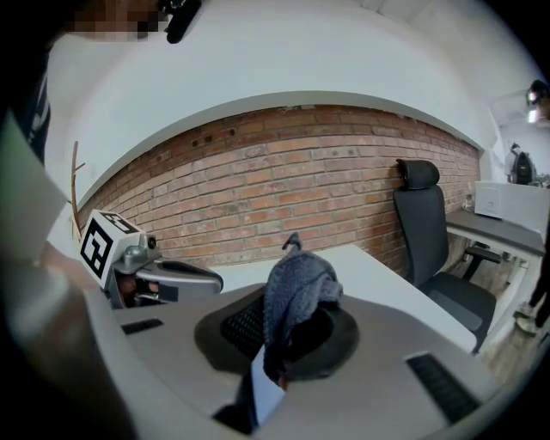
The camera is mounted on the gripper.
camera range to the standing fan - No standing fan in this image.
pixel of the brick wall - (284, 180)
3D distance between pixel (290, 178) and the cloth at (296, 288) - 20.9 inches.
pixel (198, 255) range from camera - 23.8 inches.
